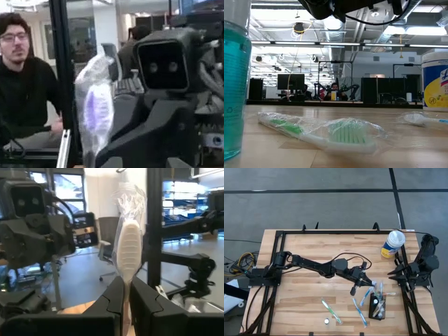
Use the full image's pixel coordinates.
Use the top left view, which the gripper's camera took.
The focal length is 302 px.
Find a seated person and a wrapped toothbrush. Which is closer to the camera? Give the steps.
Seated person: pixel (20, 80), depth ≈ 166.0 cm
Wrapped toothbrush: pixel (95, 102), depth ≈ 18.1 cm
Comparison: 18.1 < 166.0
Answer: wrapped toothbrush
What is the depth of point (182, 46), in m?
0.235
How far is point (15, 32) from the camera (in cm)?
141.3
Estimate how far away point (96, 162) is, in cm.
18.8
